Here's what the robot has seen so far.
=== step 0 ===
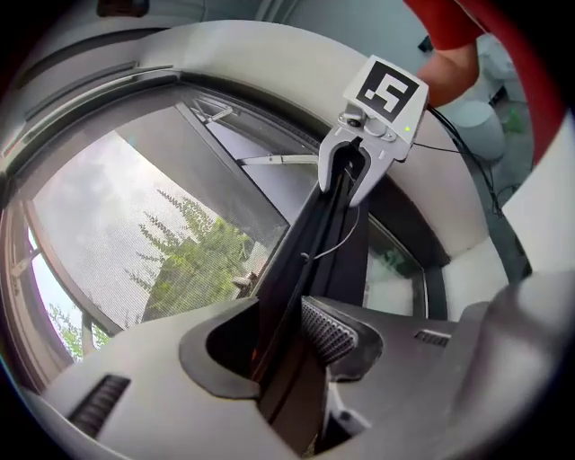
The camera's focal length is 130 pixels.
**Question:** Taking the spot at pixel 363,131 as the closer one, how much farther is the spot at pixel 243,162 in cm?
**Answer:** 35.2

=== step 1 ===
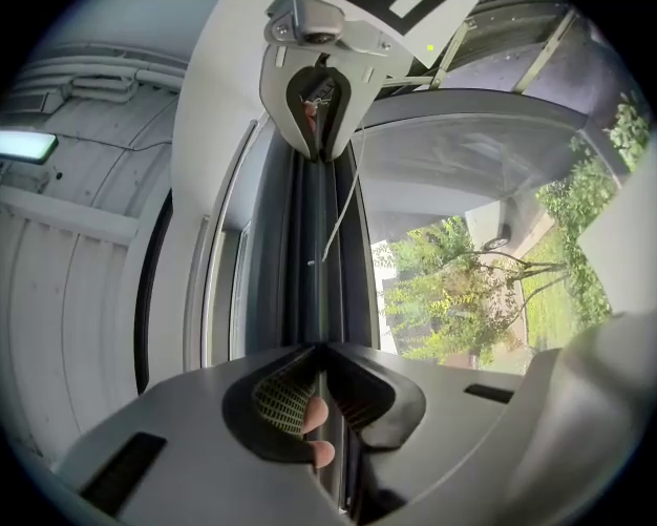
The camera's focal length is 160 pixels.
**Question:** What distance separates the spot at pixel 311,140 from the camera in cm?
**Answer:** 12.5

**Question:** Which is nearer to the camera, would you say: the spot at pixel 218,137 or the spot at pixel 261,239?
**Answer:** spot at pixel 261,239

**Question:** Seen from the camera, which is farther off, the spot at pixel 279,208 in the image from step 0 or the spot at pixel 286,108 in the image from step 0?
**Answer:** spot at pixel 279,208 in the image from step 0

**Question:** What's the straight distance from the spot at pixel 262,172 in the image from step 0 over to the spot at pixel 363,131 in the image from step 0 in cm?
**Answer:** 42.2

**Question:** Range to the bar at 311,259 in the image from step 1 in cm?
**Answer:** 12.8

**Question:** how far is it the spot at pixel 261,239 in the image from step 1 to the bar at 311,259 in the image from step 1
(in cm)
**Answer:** 4.7

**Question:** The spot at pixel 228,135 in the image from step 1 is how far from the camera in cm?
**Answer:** 30.8

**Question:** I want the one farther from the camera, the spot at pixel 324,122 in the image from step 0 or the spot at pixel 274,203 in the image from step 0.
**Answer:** spot at pixel 274,203 in the image from step 0

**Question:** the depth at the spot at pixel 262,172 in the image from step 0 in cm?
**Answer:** 49.9

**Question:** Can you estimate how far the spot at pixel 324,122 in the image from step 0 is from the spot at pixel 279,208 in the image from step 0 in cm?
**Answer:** 37.7

